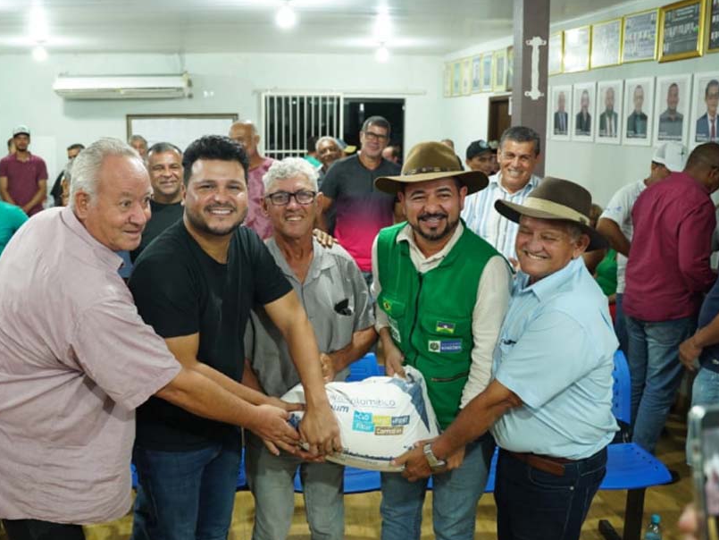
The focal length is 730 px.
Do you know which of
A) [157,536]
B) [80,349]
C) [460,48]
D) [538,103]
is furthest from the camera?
[460,48]

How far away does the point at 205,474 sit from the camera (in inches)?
83.2

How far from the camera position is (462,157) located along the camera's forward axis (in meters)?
11.1

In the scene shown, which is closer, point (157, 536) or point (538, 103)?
point (157, 536)

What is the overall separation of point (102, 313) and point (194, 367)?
320 millimetres

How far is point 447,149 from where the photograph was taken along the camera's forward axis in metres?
2.15

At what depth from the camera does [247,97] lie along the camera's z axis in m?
11.5

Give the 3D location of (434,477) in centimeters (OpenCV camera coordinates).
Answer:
(22, 61, 215)

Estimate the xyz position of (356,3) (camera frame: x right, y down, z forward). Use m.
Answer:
(-0.02, -2.35, 6.39)

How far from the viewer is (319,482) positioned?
225cm

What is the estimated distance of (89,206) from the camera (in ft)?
5.69

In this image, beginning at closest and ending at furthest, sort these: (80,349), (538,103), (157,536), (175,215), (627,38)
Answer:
(80,349), (157,536), (175,215), (538,103), (627,38)

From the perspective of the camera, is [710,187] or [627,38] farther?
[627,38]

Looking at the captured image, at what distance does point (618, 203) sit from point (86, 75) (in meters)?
9.45

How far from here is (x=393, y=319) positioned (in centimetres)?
219

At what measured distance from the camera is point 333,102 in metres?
11.6

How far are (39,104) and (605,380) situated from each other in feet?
37.4

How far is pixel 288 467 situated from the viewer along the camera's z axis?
2.20 metres

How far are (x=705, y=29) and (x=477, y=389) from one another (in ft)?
13.7

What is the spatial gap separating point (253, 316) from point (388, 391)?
483 millimetres

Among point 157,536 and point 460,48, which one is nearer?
point 157,536

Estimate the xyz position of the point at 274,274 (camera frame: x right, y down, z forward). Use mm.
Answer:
(-247, 12, 2116)

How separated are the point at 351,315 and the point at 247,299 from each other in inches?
15.6
